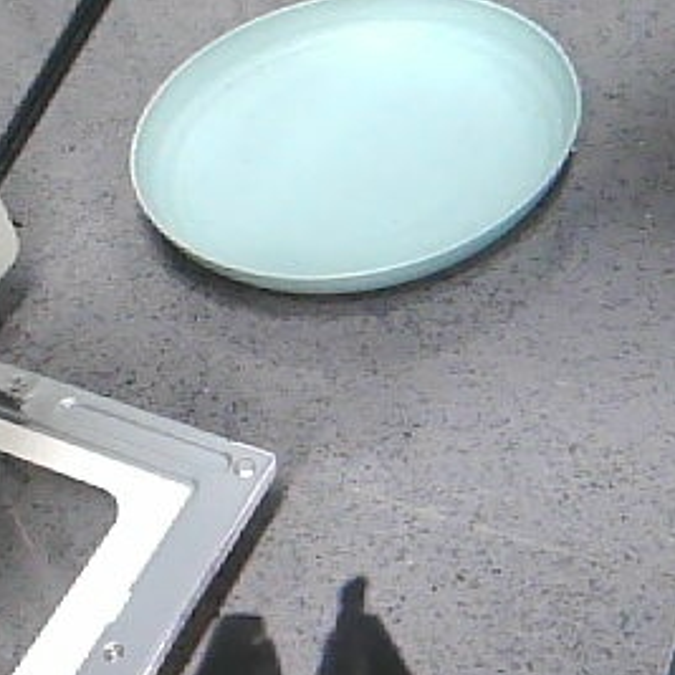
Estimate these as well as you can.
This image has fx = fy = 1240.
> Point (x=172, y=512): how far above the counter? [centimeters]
3.3
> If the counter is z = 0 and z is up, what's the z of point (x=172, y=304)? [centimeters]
0.0
